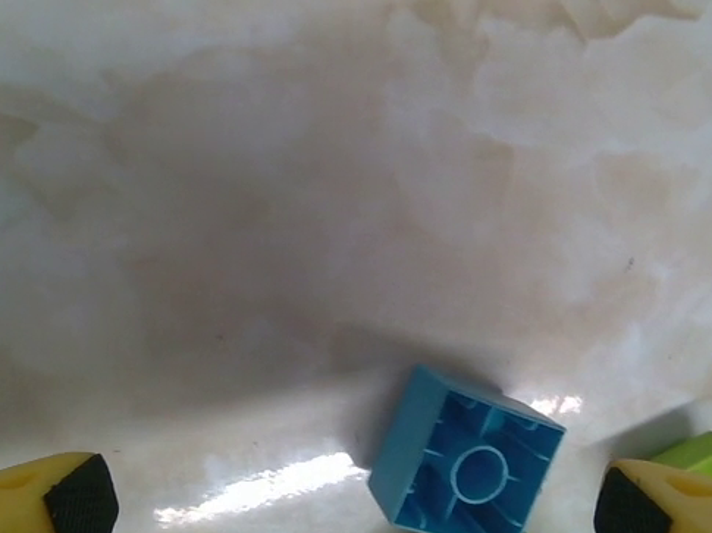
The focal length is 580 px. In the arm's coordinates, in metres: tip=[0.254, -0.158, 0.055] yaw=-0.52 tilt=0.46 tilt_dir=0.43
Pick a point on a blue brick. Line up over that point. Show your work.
Blue brick: at (464, 466)
Spot straight below the gripper: (301, 405)
Error right in the image ≈ 0.033 m
Error up in the image ≈ -0.012 m
Image right, in the arm's axes = (cos(yaw), sin(yaw)) = (cos(-0.52), sin(-0.52)) = (0.868, -0.497)
Image up, in the arm's axes = (-sin(yaw), cos(yaw)) = (0.497, 0.868)
Move = error right · image right + error up · image up = 0.033 · (0.868, -0.497) + (-0.012) · (0.497, 0.868) = (0.023, -0.027) m
Goal = tip + move = (0.254, -0.158) + (0.023, -0.027) = (0.277, -0.185) m
Length of the move = √(0.023² + (-0.027)²) = 0.035 m
Lined up before moving (within 0.02 m)? 0.035 ≥ 0.02, so no
